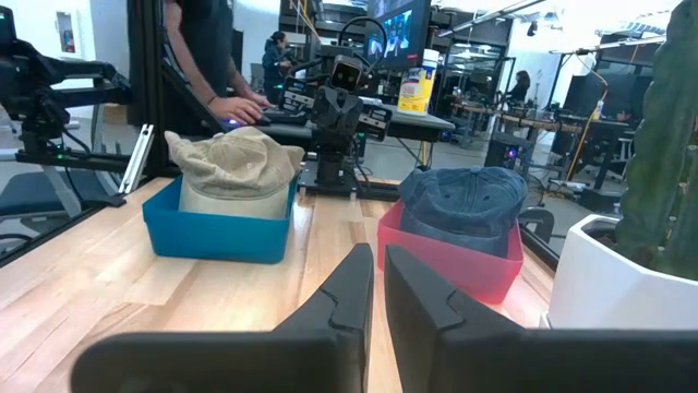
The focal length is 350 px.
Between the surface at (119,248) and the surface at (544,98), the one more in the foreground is the surface at (119,248).
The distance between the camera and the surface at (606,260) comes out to 291 mm.
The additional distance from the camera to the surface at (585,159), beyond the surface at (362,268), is 3778 mm.
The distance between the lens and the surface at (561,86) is 4537 mm.
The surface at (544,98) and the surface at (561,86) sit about 229 mm from each other.
